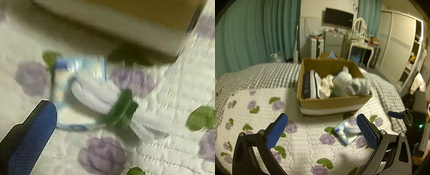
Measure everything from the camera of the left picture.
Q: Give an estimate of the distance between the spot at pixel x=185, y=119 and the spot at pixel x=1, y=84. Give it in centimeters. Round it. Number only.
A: 20
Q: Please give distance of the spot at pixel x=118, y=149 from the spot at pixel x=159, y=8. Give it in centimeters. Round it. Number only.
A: 13
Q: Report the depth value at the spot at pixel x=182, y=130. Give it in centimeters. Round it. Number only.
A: 18
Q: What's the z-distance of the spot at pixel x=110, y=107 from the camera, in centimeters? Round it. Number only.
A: 17
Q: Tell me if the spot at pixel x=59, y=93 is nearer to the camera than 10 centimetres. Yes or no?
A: No
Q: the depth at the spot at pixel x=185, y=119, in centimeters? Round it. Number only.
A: 19
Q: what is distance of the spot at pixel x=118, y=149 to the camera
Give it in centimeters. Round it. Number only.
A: 19
